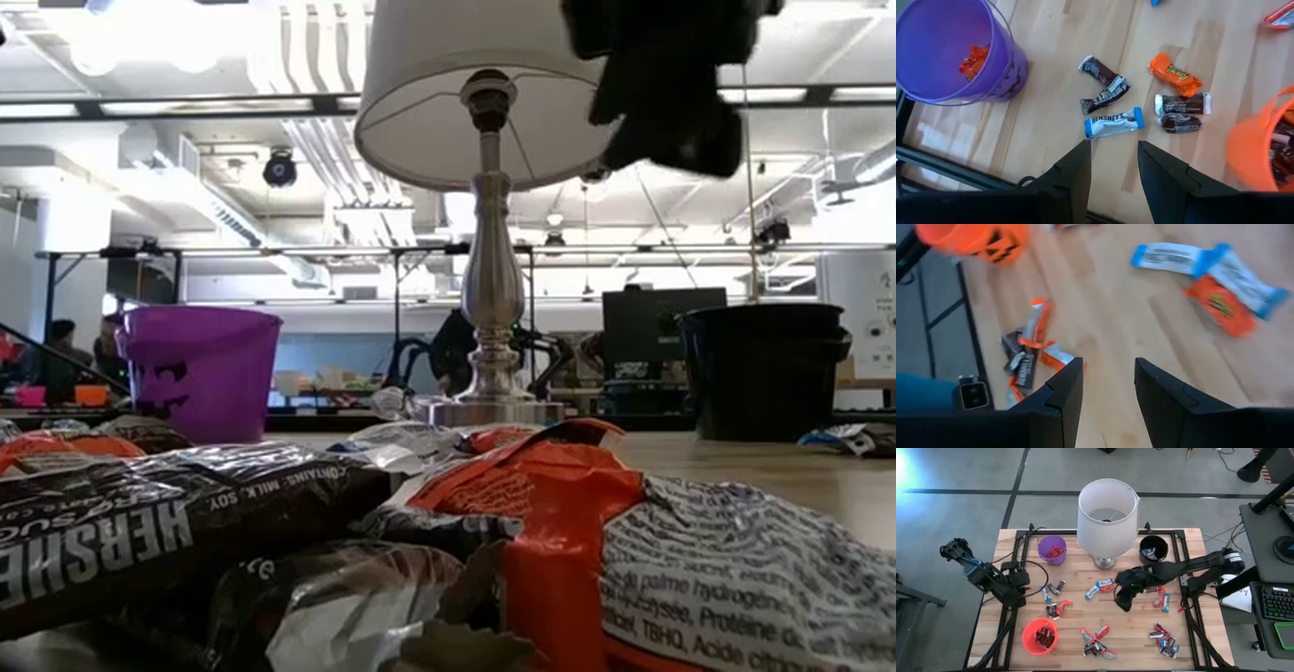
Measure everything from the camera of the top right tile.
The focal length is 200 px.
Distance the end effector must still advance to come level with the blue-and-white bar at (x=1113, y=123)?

~171 millimeters

